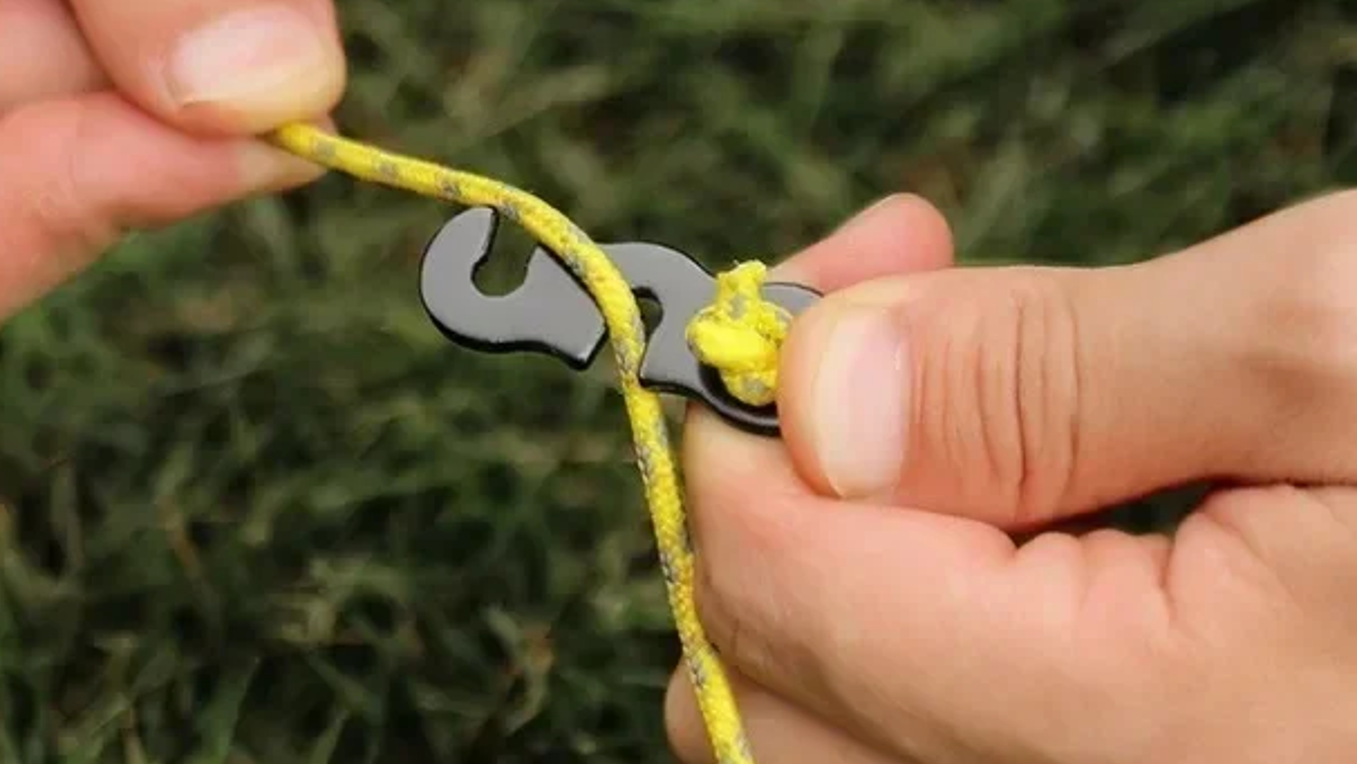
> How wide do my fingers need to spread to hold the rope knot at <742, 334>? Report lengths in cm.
1.0 cm.
